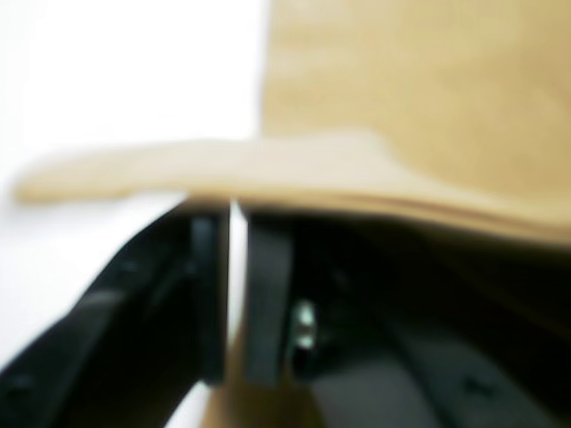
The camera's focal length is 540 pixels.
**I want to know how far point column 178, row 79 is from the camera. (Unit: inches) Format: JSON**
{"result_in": 8.5}

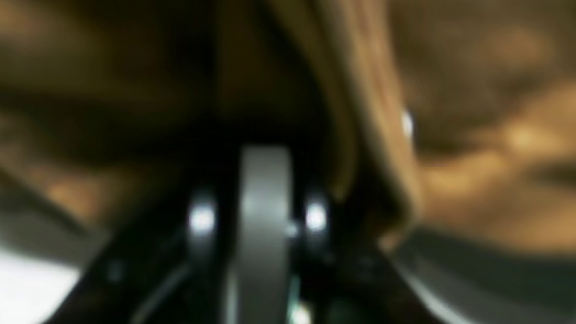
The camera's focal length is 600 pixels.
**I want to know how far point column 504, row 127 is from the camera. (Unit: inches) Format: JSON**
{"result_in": 5.4}

